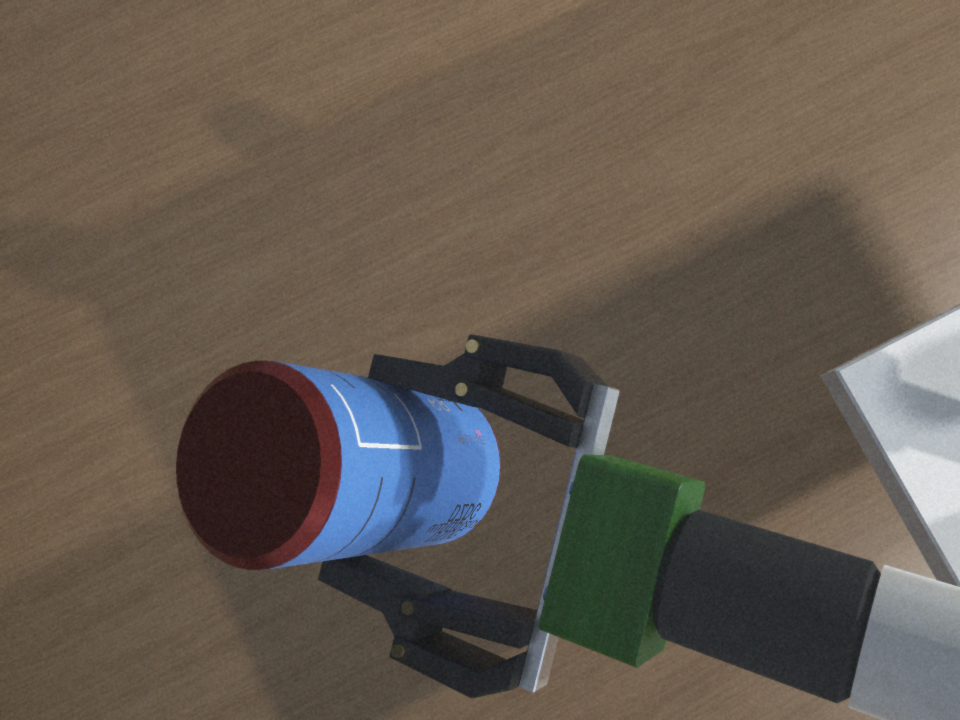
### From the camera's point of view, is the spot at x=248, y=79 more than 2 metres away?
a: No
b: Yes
a

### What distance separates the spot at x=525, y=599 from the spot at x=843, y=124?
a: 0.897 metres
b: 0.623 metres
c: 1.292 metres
a

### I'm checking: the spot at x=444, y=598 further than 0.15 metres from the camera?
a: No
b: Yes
b

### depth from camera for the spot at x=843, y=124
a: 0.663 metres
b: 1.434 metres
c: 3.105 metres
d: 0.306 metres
b

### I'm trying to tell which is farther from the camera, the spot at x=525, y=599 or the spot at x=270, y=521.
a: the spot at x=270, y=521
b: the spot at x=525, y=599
b

